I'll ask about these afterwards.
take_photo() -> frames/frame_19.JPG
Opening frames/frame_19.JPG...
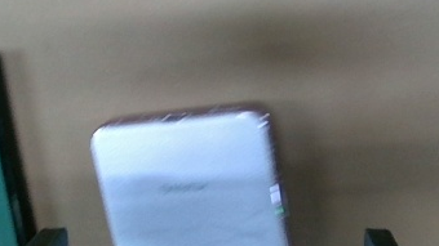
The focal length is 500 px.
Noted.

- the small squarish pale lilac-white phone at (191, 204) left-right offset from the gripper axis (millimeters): left 13
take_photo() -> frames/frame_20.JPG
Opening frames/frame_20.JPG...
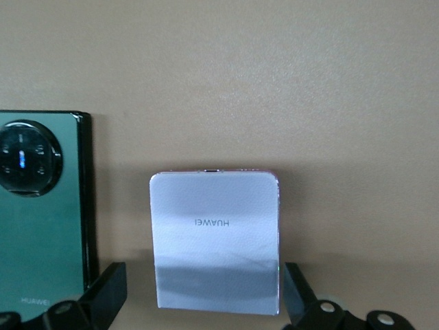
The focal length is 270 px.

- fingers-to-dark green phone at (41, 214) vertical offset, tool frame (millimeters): up 33
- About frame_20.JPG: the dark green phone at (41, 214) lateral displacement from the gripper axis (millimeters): left 103
